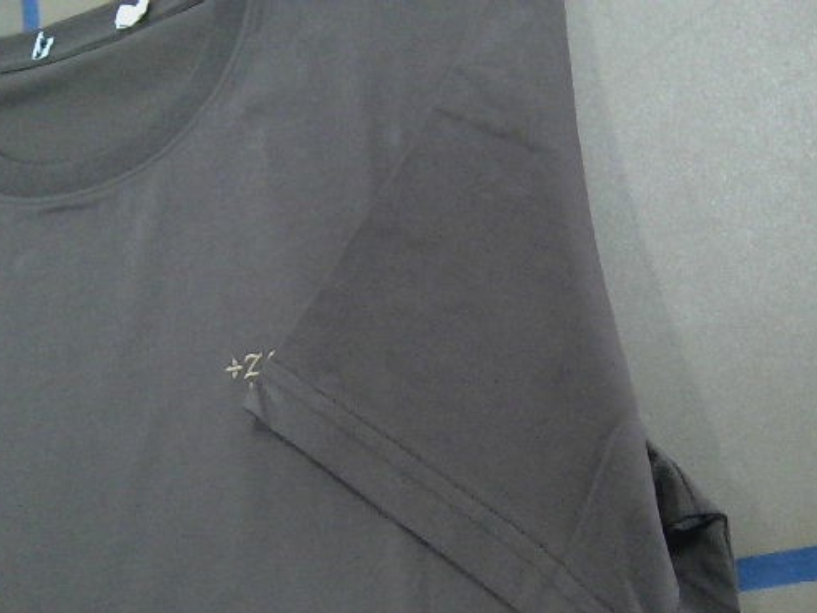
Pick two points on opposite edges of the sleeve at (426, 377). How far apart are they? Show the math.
Real size ~ 14.3 cm
Opposite edges: (250, 412), (619, 340)
Apparent size = sqrt((619 - 250)**2 + (412 - 340)**2) = 376 px
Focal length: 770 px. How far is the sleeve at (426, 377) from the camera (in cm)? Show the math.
Depth = focal length * real size / apparent size = 770 * 14.3 / 376 = 29.3 cm
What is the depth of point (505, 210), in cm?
28.2
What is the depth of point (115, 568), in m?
0.30
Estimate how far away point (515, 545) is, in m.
0.26
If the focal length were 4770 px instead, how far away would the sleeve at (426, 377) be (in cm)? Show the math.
Depth = focal length * real size / apparent size = 4770 * 14.3 / 376 = 181.4 cm
